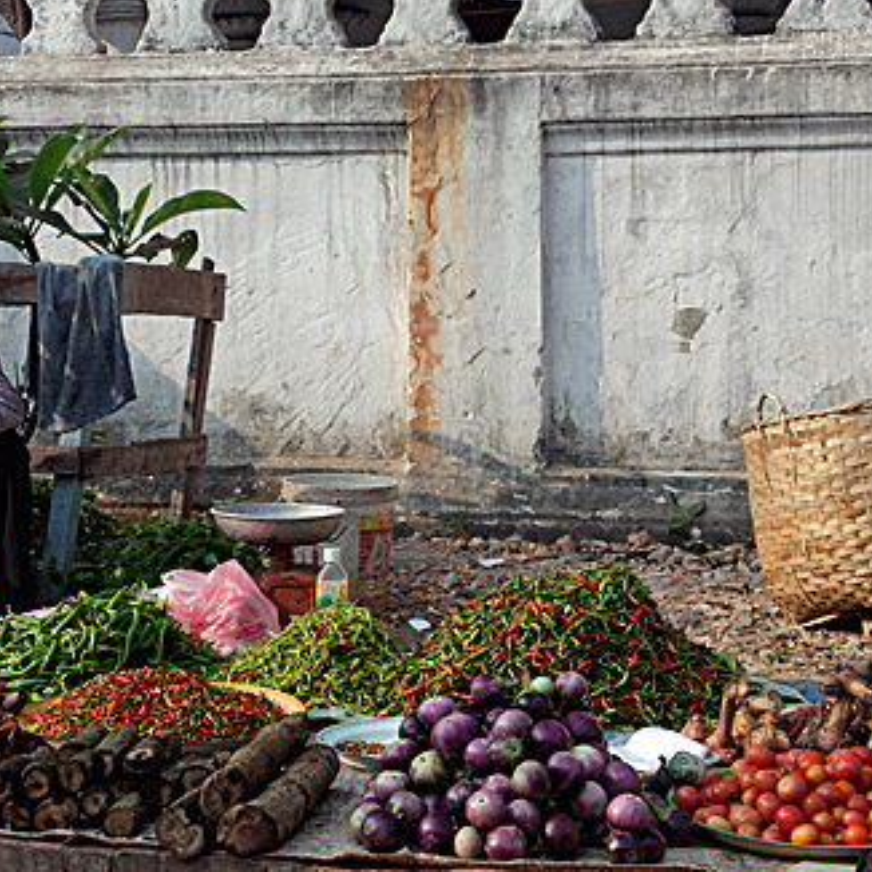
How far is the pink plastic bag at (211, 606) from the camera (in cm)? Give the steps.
Edges: (177, 569), (242, 651)
Physical size ~ 31.7 cm
Apparent size = sqrt((242 - 177)**2 + (651 - 569)**2) = 105 px
Focal length ~ 1550 px
Distance = focal length * physical size / apparent size = 1550 * 31.7 / 105 = 468.0 cm
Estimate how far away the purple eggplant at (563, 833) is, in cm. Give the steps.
Edges: (561, 813), (561, 859)
Physical size ~ 7.7 cm
Apparent size = 859 - 813 = 46 px
Distance = focal length * physical size / apparent size = 1550 * 7.7 / 46 = 259.5 cm
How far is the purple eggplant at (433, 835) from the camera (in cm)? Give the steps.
Edges: (436, 811), (436, 854)
Physical size ~ 7.4 cm
Apparent size = 854 - 811 = 43 px
Distance = focal length * physical size / apparent size = 1550 * 7.4 / 43 = 266.7 cm
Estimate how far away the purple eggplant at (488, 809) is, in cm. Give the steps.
Edges: (484, 788), (484, 829)
Physical size ~ 7.0 cm
Apparent size = 829 - 788 = 41 px
Distance = focal length * physical size / apparent size = 1550 * 7.0 / 41 = 264.6 cm
